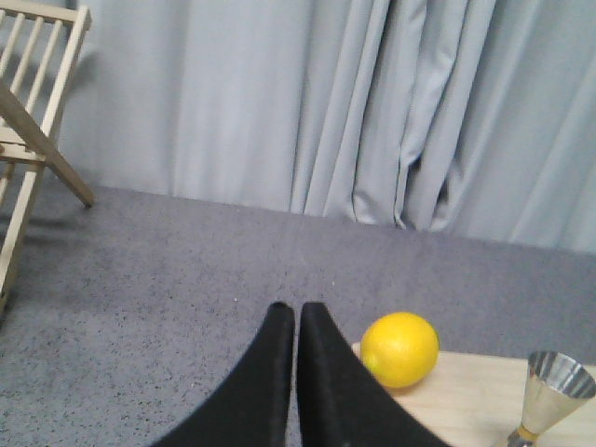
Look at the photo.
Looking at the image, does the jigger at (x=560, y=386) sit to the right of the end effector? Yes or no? yes
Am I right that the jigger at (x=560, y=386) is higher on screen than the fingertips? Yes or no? No.
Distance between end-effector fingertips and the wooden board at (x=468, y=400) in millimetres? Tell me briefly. The fingertips are 409 millimetres from the wooden board at (x=468, y=400).
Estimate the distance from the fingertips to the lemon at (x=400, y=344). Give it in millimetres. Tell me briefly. 336 millimetres.
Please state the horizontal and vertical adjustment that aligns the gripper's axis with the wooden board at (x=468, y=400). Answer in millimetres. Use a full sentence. It's 171 millimetres right and 267 millimetres down in the gripper's frame.
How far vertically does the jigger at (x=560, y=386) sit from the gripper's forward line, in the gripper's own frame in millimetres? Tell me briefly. Looks like 181 millimetres down.
